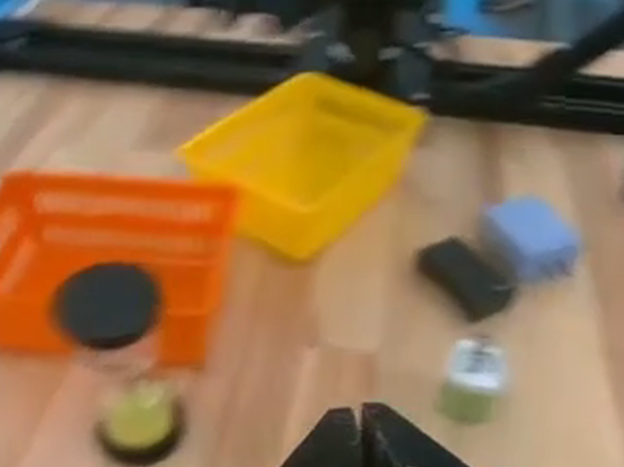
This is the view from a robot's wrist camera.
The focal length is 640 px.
The blue block seen at (531, 243) measures 2.5 inches across.
Of the blue block seen at (531, 243) and the yellow basket seen at (310, 149), the one in front from the camera's view is the blue block.
Looking through the camera, the orange basket seen at (61, 223) is about 16.5 inches away.
